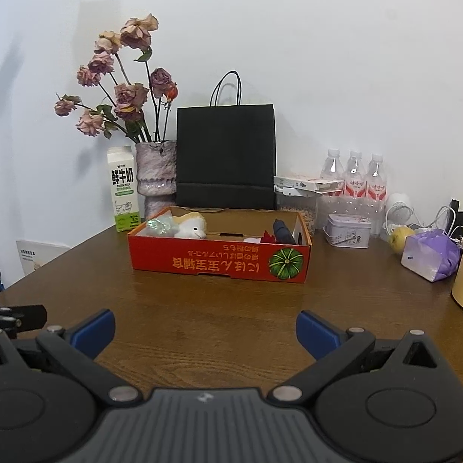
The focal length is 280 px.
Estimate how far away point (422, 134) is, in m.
0.556
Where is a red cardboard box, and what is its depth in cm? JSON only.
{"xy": [223, 253], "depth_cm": 47.4}
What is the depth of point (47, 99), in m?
0.872
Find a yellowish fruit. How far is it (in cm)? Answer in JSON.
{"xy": [400, 233], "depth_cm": 52.7}
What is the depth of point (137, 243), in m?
0.505
